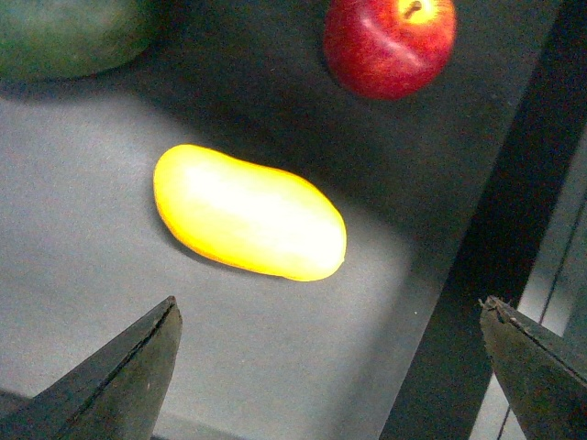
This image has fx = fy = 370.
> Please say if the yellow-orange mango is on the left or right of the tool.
left
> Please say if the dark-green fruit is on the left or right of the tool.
left
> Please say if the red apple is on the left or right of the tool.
right
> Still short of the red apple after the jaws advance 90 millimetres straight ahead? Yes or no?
Yes.
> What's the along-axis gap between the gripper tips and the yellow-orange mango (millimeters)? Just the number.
95
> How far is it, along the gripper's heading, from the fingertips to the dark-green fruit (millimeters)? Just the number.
118
